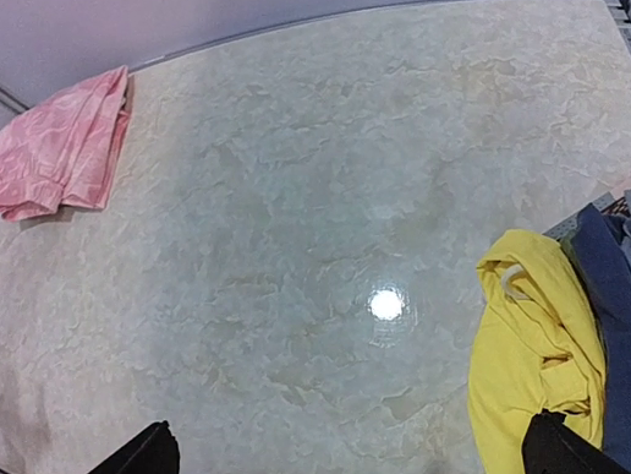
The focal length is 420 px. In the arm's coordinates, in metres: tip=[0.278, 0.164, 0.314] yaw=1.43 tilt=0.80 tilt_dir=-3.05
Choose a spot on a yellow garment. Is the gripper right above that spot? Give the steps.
Yellow garment: at (536, 359)
Spot straight below the gripper: (427, 392)
Error right in the image ≈ 0.085 m
Error up in the image ≈ 0.021 m
Image right, in the arm's axes = (cos(yaw), sin(yaw)) = (cos(1.43), sin(1.43)) = (0.140, 0.990)
Image up, in the arm's axes = (-sin(yaw), cos(yaw)) = (-0.990, 0.140)
Move = error right × image right + error up × image up = 0.085 × (0.140, 0.990) + 0.021 × (-0.990, 0.140) = (-0.009, 0.087) m
Target = tip + move = (0.278, 0.164) + (-0.009, 0.087) = (0.269, 0.251) m
Distance to move = √((-0.009)² + 0.087²) = 0.087 m
Lined up (within 0.02 m)? 0.087 ≥ 0.02, so no
